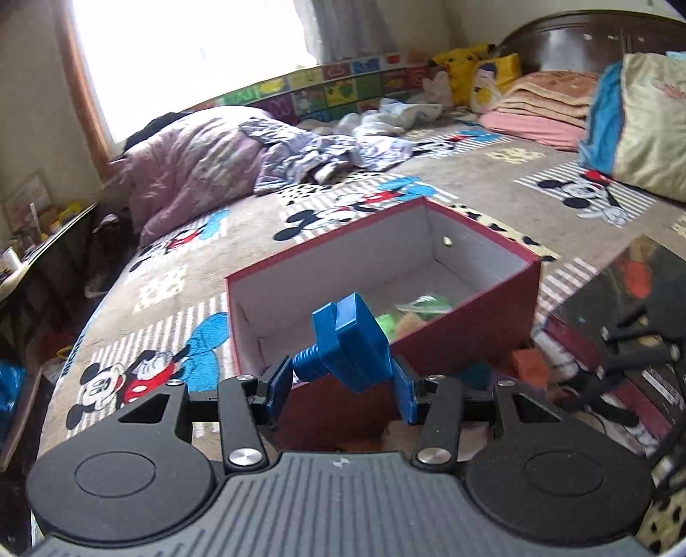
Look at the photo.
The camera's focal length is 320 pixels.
> Distance from camera to the surface at [137, 344] minus distance to the open red box located at [485, 330]: what is it? Measure in inches.
9.5 inches.
> Is the surface at [437, 148] further away from the camera than the blue toy bolt located at [350, 341]? Reply YES or NO.
YES.
> What's the z-distance of the surface at [532, 229] from the camera? Measure in inches.
18.4 inches.
> What's the camera depth reading for the Mickey Mouse blanket located at [172, 300]? Measure in inches.
23.3 inches.
> Could you estimate how far the surface at [569, 84] is from the camera? Measure in inches.
28.9 inches.
> distance camera the surface at [438, 120]
Measure in inches.
54.0 inches.
